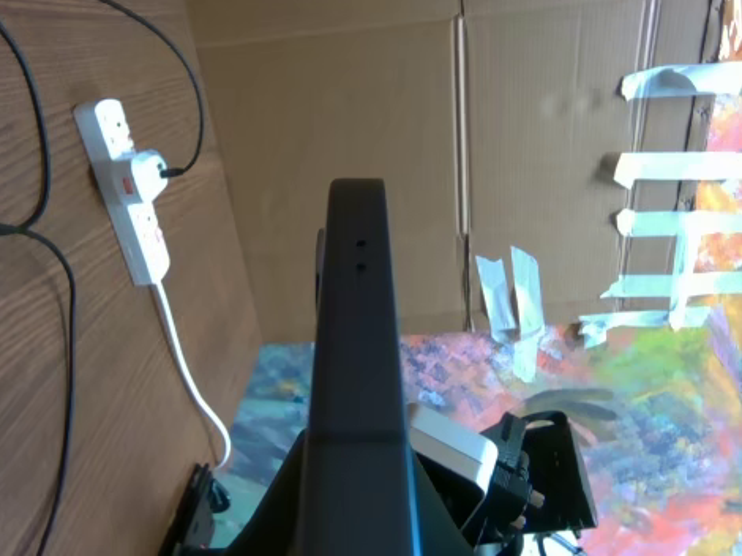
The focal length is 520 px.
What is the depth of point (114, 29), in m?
0.60
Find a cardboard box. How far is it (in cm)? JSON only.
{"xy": [434, 89], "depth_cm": 89.3}
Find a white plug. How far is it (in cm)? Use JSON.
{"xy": [127, 169], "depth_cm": 52.5}
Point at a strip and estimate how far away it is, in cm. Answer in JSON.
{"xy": [715, 166], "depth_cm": 93.5}
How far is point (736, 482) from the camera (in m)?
1.26
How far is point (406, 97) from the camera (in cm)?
90.0
